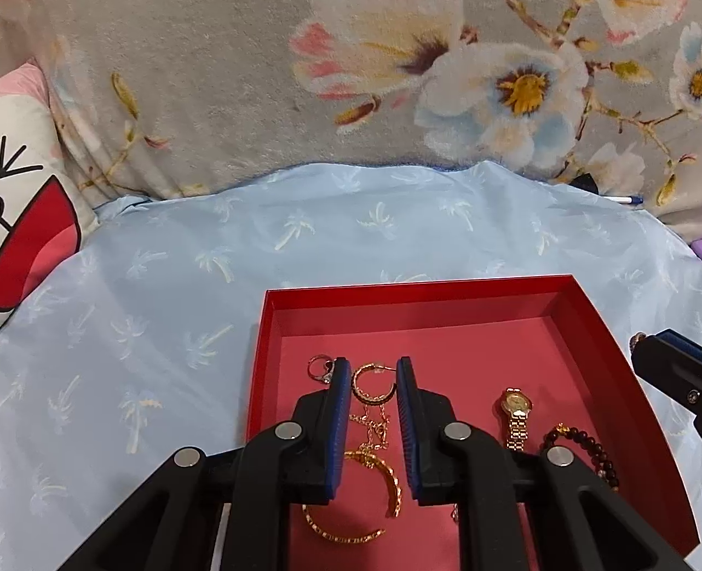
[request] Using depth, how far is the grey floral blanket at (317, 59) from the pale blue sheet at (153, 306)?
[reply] It comes to 291 mm.
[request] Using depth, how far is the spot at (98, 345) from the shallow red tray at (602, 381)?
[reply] It comes to 416 mm.
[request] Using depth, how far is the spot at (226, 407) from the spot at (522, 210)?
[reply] It comes to 346 mm.
